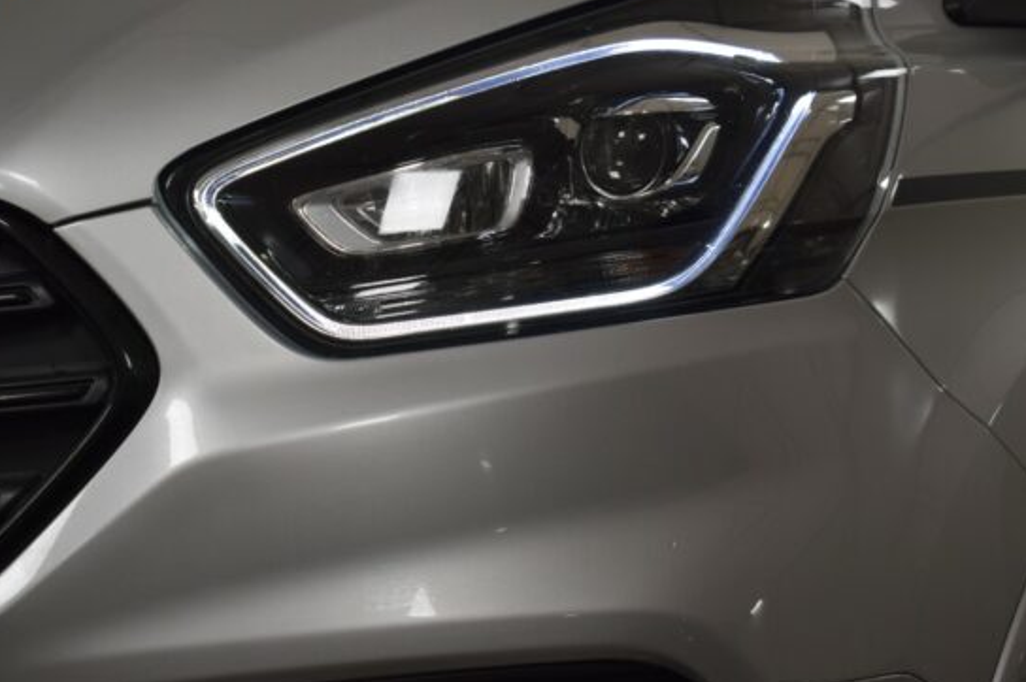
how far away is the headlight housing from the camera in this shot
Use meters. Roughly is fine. Approx. 2.1 m.
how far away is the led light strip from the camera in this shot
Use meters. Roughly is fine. Approx. 2.1 m.
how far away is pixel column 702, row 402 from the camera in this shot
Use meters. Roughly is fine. Approx. 2.1 m.
